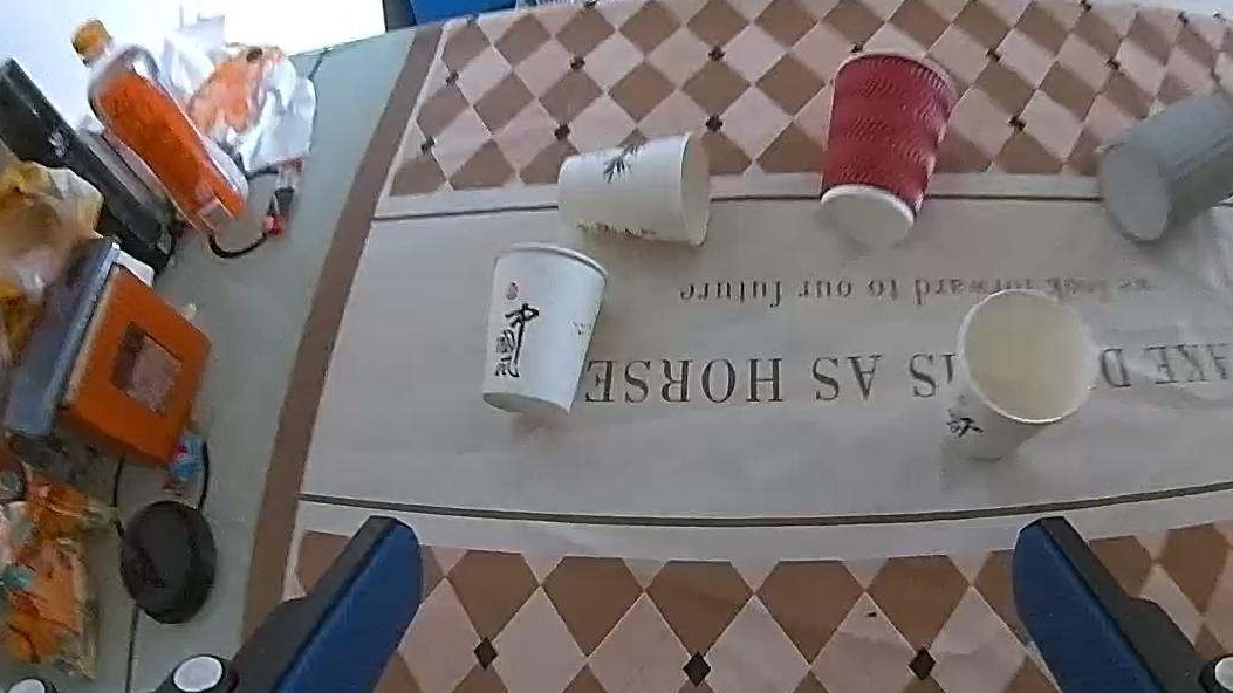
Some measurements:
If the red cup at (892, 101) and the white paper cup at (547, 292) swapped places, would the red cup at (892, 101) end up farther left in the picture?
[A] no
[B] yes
[B]
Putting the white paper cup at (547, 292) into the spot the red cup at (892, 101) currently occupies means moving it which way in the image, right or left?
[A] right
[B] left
[A]
